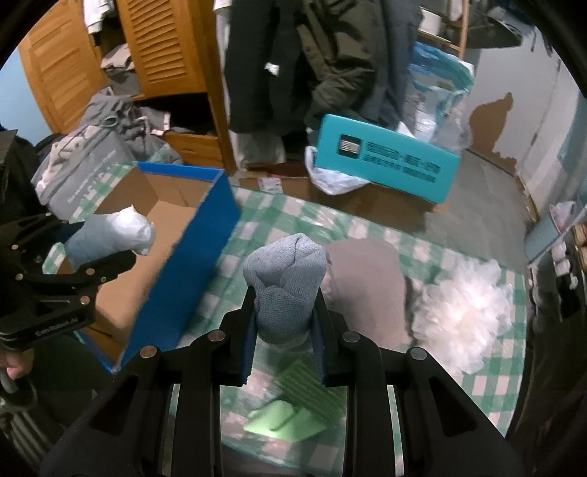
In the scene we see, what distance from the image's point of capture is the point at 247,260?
0.124 meters

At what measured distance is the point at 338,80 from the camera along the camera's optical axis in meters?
0.388

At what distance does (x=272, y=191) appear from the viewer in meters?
0.778

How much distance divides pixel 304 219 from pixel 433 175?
1.118ft

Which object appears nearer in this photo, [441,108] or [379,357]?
[379,357]

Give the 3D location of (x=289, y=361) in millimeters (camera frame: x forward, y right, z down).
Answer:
(270, 7, 165)

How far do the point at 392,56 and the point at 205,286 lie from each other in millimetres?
562

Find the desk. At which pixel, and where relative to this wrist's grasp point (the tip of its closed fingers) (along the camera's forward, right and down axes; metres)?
(361,229), offset (0.230, 0.125, -0.050)

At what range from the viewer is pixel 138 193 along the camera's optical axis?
387mm

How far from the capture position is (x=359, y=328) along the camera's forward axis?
0.807ft

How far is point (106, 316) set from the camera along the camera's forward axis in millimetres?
298

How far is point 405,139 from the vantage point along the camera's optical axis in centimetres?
41.4

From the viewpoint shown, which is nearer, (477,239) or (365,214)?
(365,214)

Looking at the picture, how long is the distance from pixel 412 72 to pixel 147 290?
0.701 meters

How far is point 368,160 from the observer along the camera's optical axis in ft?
1.562

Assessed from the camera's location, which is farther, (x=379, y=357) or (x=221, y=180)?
(x=221, y=180)

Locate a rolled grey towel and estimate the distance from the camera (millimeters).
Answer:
[286, 283], 107 millimeters

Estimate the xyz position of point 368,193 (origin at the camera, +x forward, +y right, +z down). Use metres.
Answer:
(0.547, 0.215, -0.114)

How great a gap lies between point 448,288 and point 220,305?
1.011 feet
